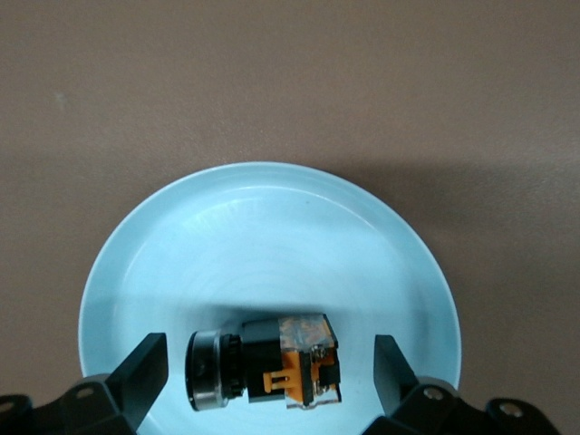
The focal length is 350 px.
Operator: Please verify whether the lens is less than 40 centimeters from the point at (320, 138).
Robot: yep
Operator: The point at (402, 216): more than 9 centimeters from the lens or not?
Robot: yep
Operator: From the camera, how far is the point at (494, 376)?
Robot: 18.1 centimeters
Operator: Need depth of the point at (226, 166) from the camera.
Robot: 16.0 centimeters
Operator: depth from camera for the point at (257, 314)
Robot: 18.1 centimeters
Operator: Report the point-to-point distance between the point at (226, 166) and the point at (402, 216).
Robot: 8.9 centimeters
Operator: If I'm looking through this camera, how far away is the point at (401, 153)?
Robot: 17.0 centimeters
